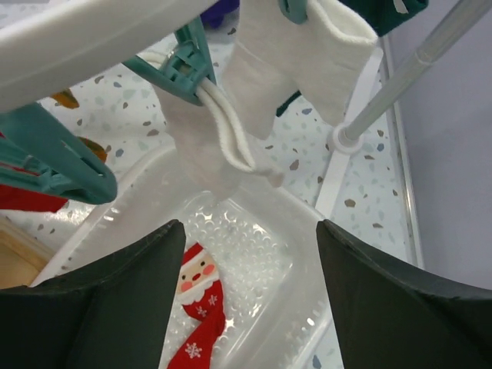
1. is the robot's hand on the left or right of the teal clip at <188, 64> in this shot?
right
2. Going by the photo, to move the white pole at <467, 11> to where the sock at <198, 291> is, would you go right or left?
left
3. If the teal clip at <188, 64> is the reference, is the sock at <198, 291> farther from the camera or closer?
farther
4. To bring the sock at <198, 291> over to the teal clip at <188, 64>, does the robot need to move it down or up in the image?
up
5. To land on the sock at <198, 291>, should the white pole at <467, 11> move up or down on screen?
down
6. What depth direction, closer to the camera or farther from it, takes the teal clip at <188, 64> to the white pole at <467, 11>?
farther
